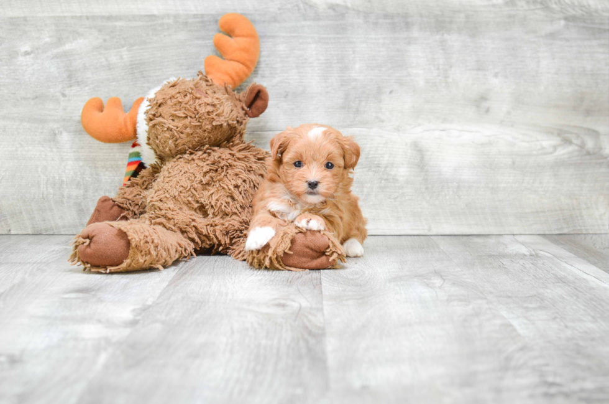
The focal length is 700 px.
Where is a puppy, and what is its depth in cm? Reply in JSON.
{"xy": [310, 187], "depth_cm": 103.8}
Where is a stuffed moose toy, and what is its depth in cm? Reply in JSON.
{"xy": [192, 172], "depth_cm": 113.2}
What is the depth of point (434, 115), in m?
1.311
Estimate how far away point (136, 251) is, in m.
1.012
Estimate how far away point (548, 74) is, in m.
1.310
